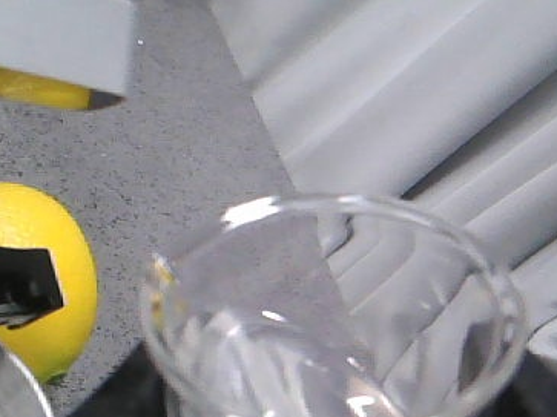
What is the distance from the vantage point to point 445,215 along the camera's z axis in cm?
58.9

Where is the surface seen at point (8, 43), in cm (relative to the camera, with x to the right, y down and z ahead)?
(-4.4, -2.7, 12.7)

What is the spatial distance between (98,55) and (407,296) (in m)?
0.073

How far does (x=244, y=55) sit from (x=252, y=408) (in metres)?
0.652

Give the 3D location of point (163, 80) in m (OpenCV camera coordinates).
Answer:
(-0.094, -0.106, 0.625)

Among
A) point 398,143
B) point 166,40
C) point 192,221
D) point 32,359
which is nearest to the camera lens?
point 32,359

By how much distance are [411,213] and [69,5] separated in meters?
0.071

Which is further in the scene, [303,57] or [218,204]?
[303,57]

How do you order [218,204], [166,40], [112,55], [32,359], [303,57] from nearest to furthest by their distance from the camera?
[112,55] → [32,359] → [218,204] → [166,40] → [303,57]

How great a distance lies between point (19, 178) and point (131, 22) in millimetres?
308

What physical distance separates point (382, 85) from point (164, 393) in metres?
0.571

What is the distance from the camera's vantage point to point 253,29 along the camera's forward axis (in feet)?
2.457

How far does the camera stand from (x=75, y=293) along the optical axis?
0.995ft

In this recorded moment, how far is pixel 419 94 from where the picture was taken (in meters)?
0.620

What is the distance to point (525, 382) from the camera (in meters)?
0.094

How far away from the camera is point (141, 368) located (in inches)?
4.02

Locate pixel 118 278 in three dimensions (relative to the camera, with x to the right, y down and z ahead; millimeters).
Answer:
(-92, 40, 449)

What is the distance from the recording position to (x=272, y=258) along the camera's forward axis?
0.124 meters

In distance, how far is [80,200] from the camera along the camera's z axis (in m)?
0.464

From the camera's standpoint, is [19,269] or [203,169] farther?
[203,169]

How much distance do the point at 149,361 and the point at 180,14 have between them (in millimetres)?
656

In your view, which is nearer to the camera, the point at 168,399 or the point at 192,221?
the point at 168,399

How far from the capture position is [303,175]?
688mm
